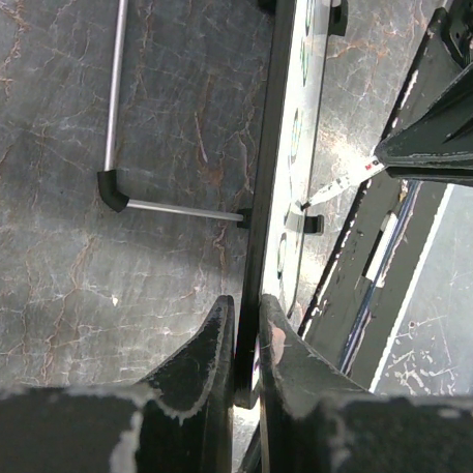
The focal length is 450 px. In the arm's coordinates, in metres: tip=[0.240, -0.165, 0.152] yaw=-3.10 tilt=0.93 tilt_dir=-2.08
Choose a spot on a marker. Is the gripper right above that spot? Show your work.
Marker: at (356, 176)
Going straight down, the gripper lands at: (105, 255)
Error right in the picture ~ 0.226 m
Error up in the picture ~ 0.051 m
Picture right, in the arm's axes = (cos(yaw), sin(yaw)) = (cos(-3.10), sin(-3.10)) = (-0.999, -0.042)
Picture up, in the arm's axes = (-sin(yaw), cos(yaw)) = (0.042, -0.999)
Move = error right * picture right + error up * picture up = 0.226 * (-0.999, -0.042) + 0.051 * (0.042, -0.999) = (-0.224, -0.060) m
Target = tip + move = (0.240, -0.165) + (-0.224, -0.060) = (0.016, -0.225) m
Length of the move = sqrt((-0.224)**2 + (-0.060)**2) = 0.232 m
Lined up (within 0.02 m)? 0.232 >= 0.02, so no
